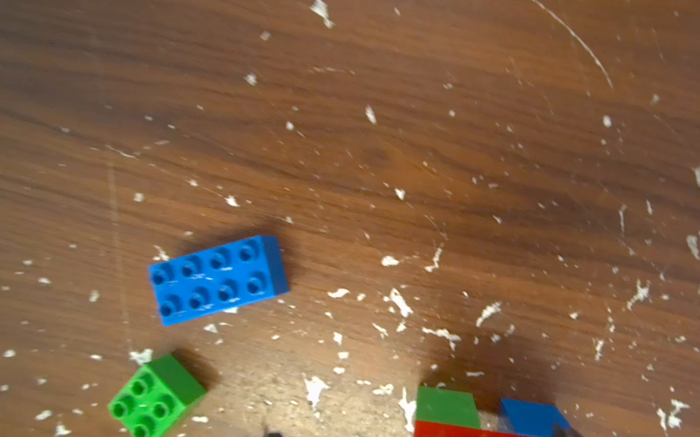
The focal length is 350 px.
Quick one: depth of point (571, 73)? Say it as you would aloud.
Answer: Eighteen centimetres
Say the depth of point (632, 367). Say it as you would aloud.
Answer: Seventeen centimetres
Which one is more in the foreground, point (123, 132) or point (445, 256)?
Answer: Point (445, 256)
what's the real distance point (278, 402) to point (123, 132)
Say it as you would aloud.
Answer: Seventeen centimetres
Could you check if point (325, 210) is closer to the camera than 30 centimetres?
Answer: Yep
